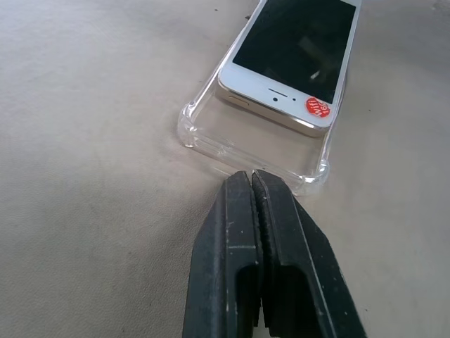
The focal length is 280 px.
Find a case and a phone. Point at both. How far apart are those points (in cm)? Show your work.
Case: pixel (233, 135), depth ≈ 11.8 cm
Phone: pixel (283, 70), depth ≈ 13.1 cm
Gap in the image plane ≈ 4.1 cm
Depth gap = 13.1 - 11.8 = 1.3 cm
Total distance = sqrt(gap in the image plane^2 + depth gap^2) = sqrt(4.1^2 + 1.3^2) = 4.3 cm
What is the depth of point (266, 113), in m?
0.121
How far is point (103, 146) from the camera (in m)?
0.107
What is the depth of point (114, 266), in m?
0.086
